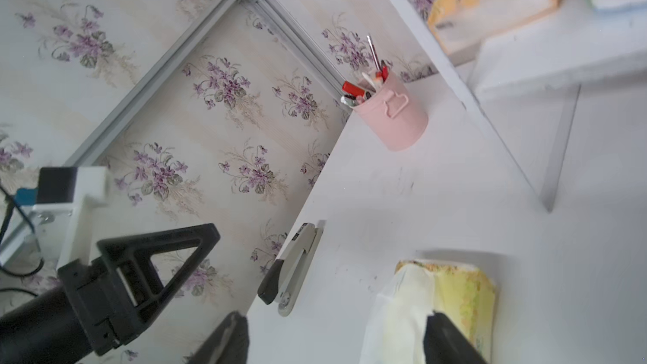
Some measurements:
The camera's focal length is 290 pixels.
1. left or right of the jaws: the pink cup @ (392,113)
Right.
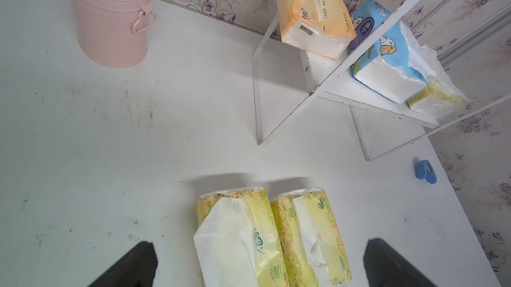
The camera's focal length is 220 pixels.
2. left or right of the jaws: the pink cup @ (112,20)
Left.
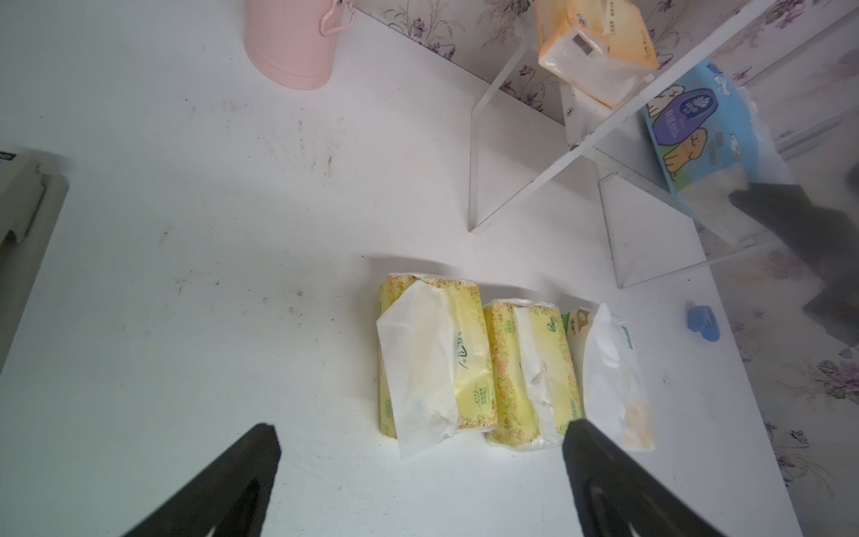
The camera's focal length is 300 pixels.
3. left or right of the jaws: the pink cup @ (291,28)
Left.
